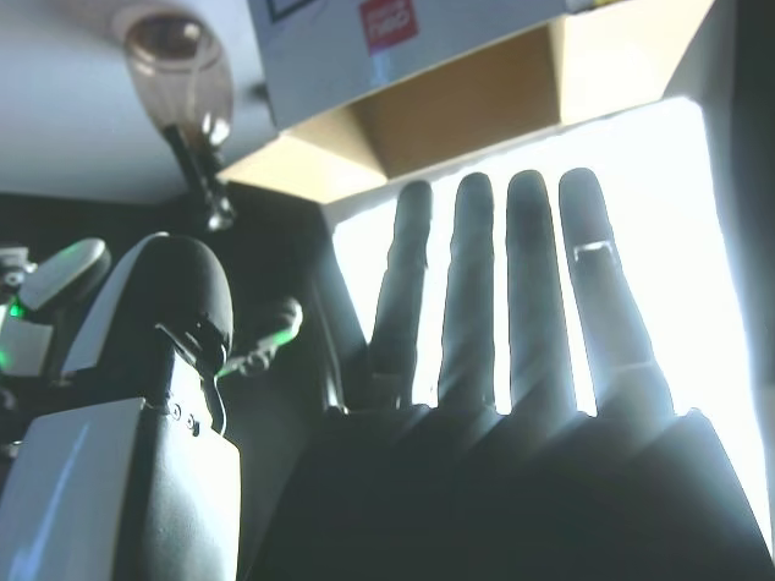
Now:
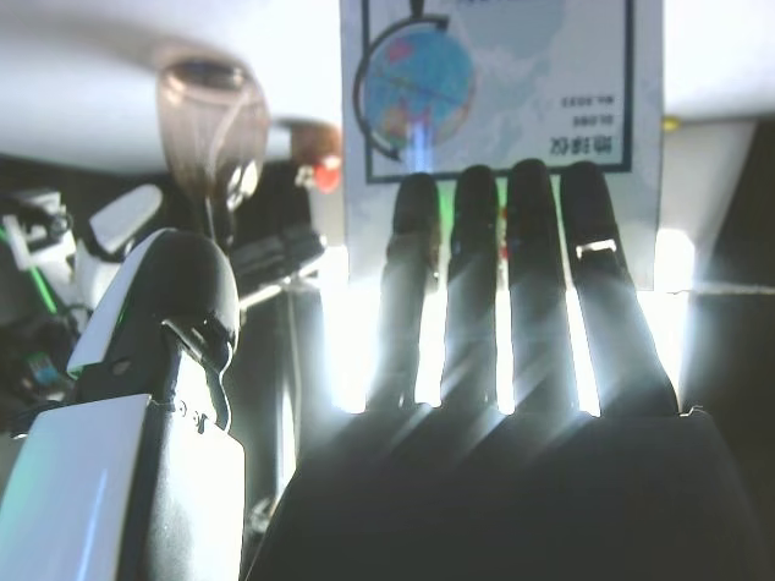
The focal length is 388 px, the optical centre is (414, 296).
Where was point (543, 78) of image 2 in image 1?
out of view
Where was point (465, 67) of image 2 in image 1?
out of view
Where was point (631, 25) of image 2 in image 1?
out of view
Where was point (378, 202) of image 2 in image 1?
[283, 41]
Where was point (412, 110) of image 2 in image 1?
out of view
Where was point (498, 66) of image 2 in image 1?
out of view
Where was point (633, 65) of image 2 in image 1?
out of view
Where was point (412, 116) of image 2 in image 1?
out of view
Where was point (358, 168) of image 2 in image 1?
[261, 20]
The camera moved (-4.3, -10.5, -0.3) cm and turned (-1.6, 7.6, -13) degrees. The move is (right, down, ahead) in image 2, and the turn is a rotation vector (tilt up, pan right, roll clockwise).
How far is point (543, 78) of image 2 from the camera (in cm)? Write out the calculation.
In image 1: out of view, so can't triangulate
Depth by eye ≈ 16.5 cm
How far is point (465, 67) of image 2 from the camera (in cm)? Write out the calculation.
In image 1: out of view, so can't triangulate
Depth by eye ≈ 16.9 cm
